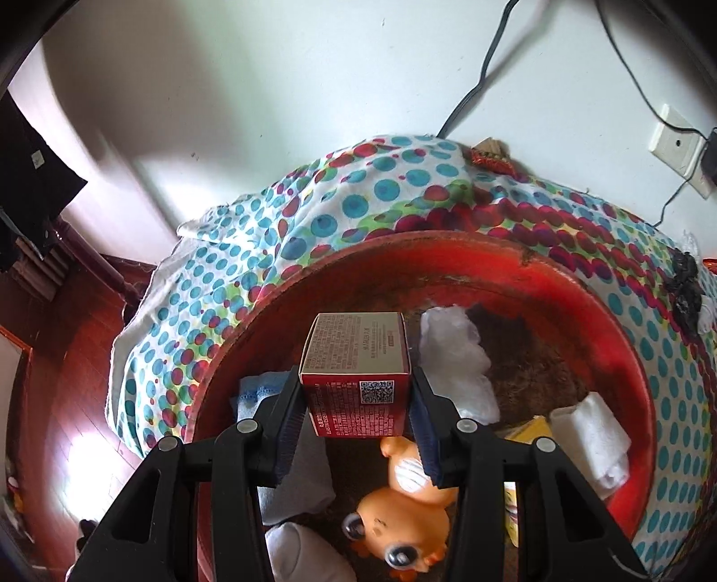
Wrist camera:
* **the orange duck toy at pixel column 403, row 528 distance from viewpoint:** 95 millimeters
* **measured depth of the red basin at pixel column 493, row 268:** 193 millimeters
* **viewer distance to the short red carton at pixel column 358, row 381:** 102 millimeters
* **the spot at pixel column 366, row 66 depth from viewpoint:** 235 millimeters
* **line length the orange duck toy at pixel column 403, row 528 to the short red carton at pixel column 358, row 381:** 77 millimeters
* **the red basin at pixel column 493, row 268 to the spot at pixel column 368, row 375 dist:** 147 millimeters
